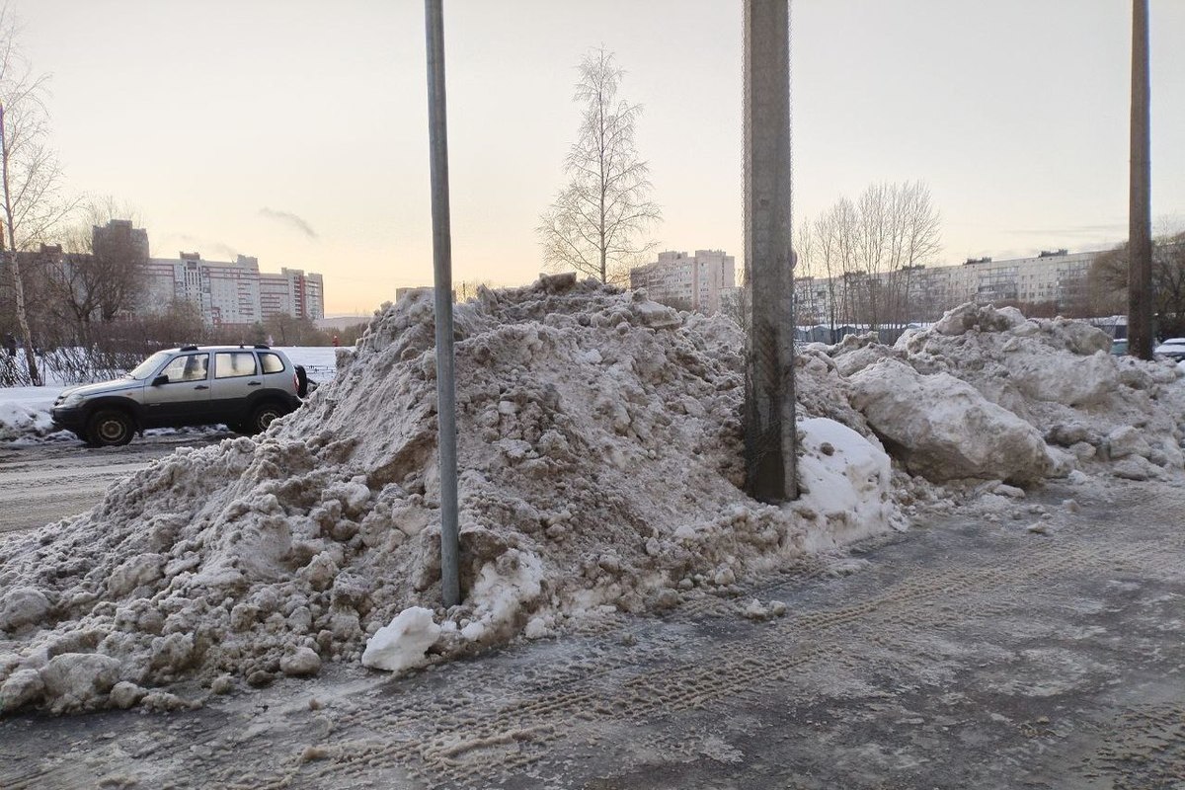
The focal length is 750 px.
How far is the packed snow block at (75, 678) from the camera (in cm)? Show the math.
Endpoints: (40, 673), (120, 673)
True size ≈ 38.7 cm
Size in pixels = 120 - 40 = 80 px
Distance from the camera = focal length × true size / size in pixels = 750 × 38.7 / 80 = 362.8 cm
